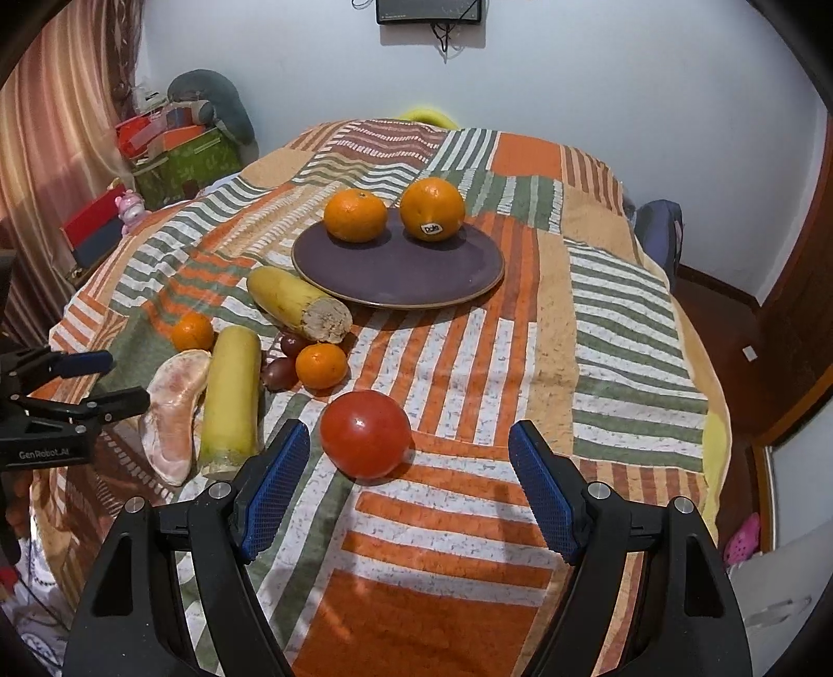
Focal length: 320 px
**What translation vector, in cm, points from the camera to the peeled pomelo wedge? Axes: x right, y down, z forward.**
(-15.5, 4.4, 17.2)

